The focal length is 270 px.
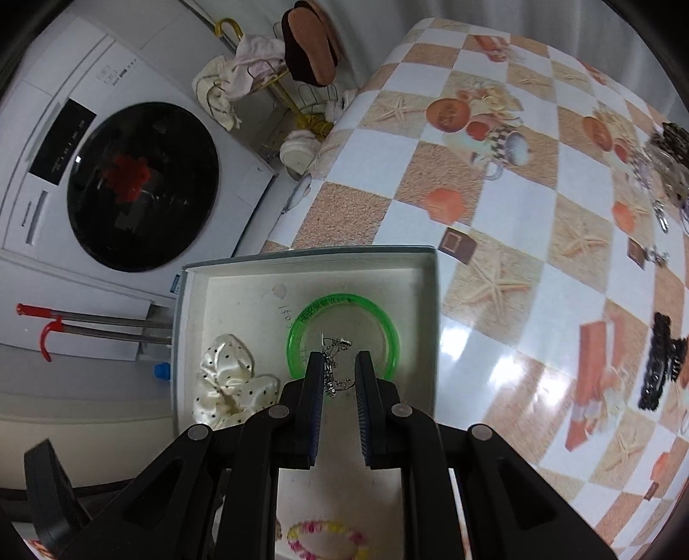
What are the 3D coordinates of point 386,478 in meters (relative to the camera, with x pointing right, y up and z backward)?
(0.035, -0.131, -0.153)

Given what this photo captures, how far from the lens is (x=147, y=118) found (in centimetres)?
43.8

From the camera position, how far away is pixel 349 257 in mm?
169

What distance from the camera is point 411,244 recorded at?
0.183 meters

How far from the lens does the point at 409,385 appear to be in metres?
0.162

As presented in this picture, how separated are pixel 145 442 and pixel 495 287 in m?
0.822

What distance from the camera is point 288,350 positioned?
7.17 inches

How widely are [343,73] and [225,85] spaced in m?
0.378

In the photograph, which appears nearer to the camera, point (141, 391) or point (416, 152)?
point (416, 152)

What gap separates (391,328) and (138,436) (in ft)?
2.392

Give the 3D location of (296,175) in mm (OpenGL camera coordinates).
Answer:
(-153, 441, -914)

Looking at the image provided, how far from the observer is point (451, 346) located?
16.2 cm

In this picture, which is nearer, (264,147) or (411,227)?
(411,227)

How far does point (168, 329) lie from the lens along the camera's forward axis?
641 mm

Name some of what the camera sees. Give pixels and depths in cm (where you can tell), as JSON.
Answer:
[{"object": "green bangle", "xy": [342, 334]}, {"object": "cream dotted scrunchie", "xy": [228, 379], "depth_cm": 18.0}, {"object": "small silver chain", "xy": [332, 366]}, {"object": "washing machine", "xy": [129, 181], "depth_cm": 48.5}, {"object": "checkered tablecloth", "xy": [517, 259], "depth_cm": 15.4}, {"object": "pink-yellow bead bracelet", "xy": [327, 536]}]

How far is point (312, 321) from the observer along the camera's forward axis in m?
0.191

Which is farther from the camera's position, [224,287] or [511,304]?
[224,287]

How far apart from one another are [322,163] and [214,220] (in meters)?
0.728
